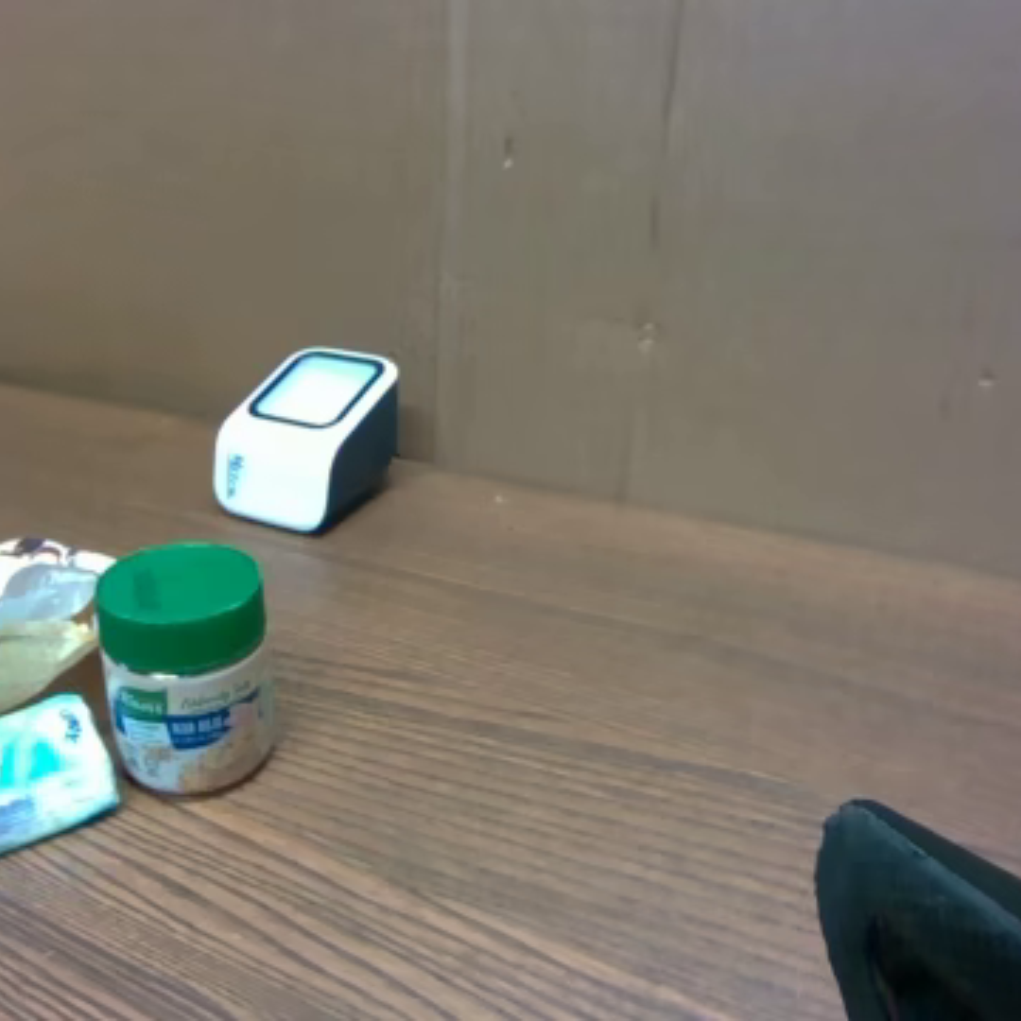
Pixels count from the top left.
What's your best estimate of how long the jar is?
Maybe 10.1 cm.
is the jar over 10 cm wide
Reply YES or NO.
NO
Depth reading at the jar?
34.1 cm, roughly.
